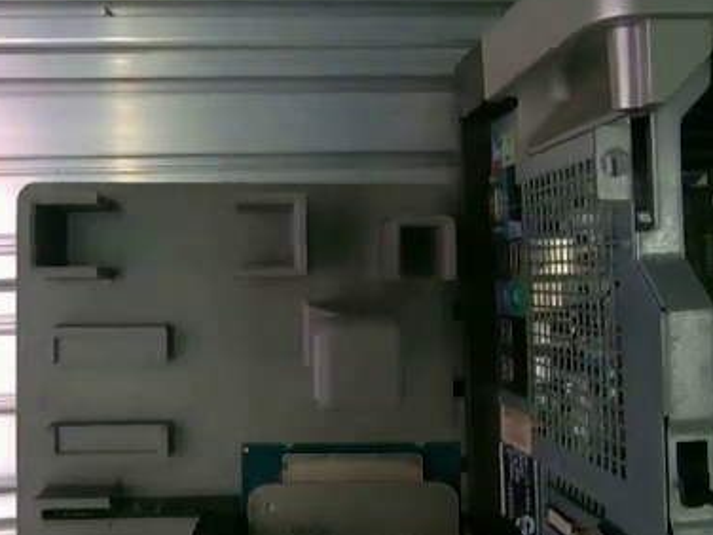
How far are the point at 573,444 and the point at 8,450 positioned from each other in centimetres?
26.5

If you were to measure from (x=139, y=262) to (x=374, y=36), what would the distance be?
0.17 metres

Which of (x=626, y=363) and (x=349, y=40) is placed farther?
(x=349, y=40)

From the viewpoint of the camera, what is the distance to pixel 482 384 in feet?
1.25

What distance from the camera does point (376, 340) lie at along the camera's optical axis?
0.24 metres

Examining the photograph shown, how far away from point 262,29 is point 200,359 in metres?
0.17

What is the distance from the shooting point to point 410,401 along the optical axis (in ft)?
1.27

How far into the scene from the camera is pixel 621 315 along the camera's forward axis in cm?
25.6

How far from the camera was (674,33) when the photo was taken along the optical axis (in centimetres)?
23.4

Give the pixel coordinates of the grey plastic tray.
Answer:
(177, 340)

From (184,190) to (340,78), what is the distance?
0.10 metres

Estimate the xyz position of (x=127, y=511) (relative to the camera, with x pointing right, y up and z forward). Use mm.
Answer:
(-109, -117, 354)

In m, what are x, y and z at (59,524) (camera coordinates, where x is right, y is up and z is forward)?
(-0.145, -0.125, 0.358)

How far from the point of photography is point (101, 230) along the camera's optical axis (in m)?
0.36

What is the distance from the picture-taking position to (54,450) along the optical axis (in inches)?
13.69

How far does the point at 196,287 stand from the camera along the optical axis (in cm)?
37.0

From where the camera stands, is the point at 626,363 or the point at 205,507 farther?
the point at 205,507

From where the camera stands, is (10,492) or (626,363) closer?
(626,363)
